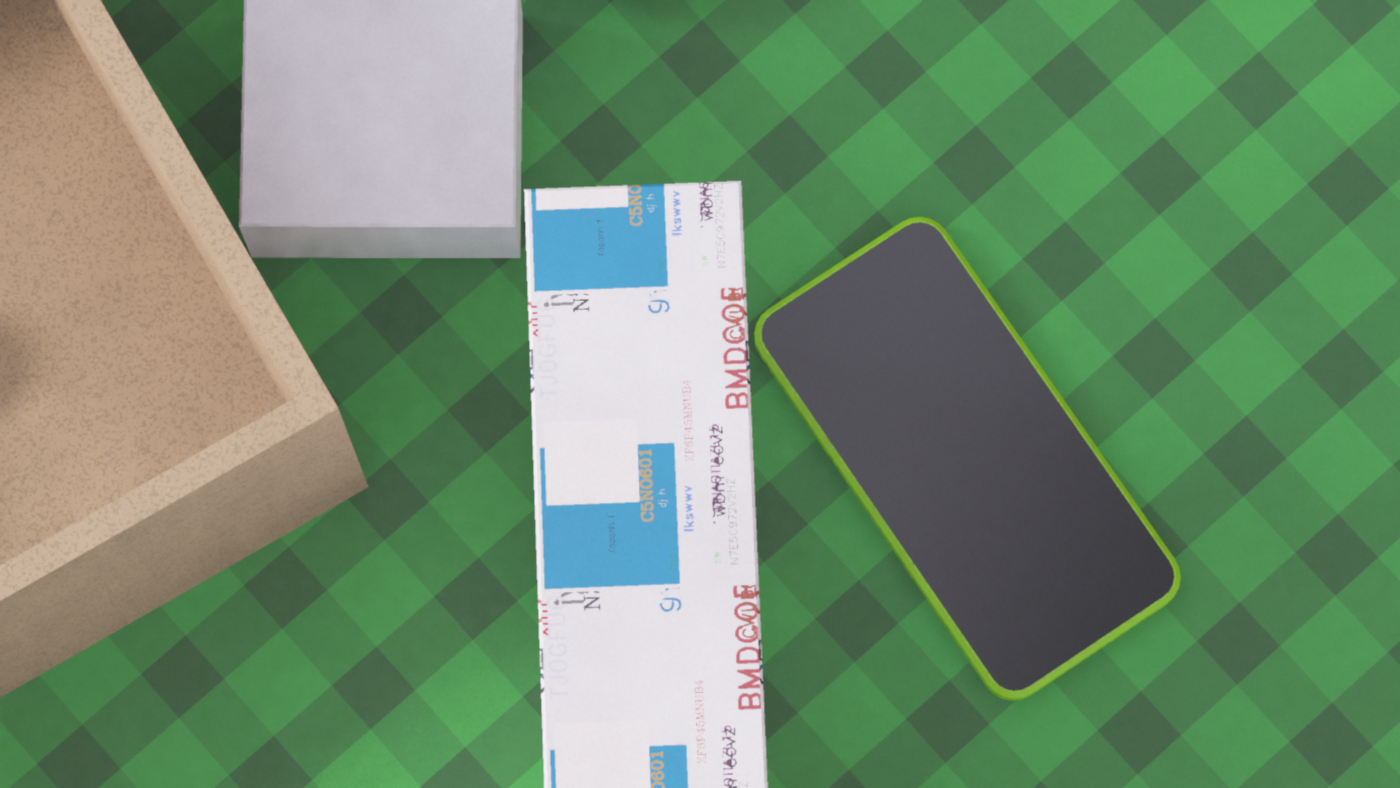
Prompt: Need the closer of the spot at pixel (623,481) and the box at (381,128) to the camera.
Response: spot at pixel (623,481)

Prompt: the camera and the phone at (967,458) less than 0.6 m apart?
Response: Nope.

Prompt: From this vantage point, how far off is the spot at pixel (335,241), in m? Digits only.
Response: 1.36

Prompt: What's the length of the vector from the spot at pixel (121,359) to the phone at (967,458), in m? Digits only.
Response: 0.26

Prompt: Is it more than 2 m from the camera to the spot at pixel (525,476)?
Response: Nope.

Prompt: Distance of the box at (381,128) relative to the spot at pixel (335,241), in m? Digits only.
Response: 0.04

